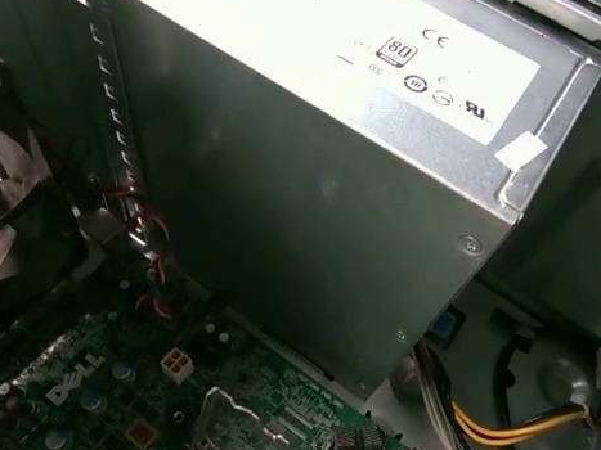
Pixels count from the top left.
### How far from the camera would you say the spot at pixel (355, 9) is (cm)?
15.5cm.

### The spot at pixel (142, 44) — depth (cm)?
15.9cm.

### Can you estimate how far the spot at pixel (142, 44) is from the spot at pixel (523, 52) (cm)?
11.5cm.

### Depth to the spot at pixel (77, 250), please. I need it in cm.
19.0cm.

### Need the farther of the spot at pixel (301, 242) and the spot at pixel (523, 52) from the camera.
The spot at pixel (301, 242).

